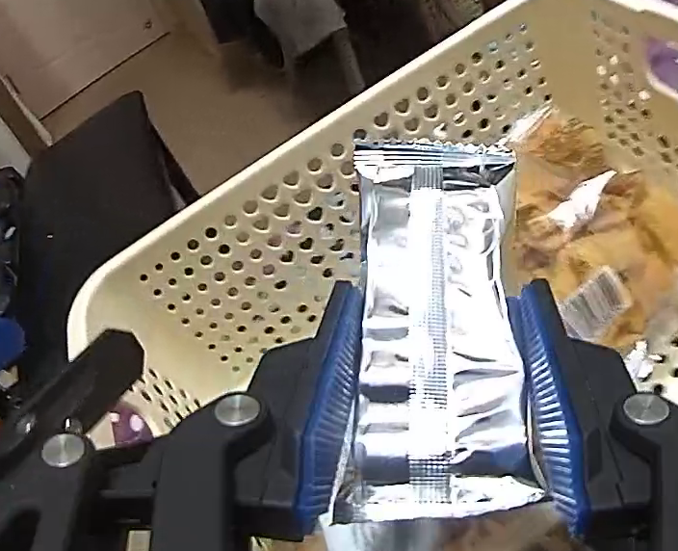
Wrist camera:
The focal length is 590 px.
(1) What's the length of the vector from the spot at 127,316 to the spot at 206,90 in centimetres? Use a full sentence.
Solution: The spot at 206,90 lies at a distance from the spot at 127,316 of about 196.7 cm.
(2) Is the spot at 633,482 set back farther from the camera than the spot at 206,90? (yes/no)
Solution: No
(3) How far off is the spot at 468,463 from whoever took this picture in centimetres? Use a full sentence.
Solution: The camera's distance to the spot at 468,463 comes out to 9.8 cm.
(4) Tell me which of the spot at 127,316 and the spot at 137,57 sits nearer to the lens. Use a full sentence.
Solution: Out of the spot at 127,316 and the spot at 137,57, closest to the camera is the spot at 127,316.
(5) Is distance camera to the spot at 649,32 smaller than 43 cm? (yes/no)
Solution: Yes
